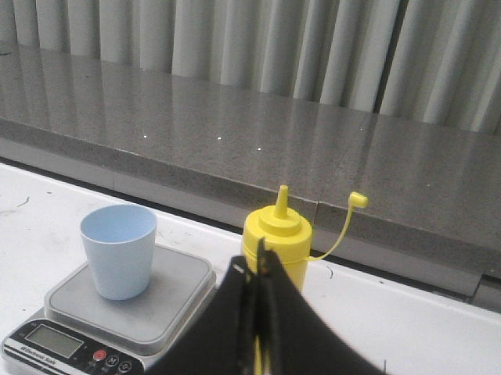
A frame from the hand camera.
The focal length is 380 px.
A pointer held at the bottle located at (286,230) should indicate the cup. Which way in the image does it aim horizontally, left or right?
left
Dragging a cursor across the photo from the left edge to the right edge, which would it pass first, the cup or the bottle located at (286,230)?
the cup
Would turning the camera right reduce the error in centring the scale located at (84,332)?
no
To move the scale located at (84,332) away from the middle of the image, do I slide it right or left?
left
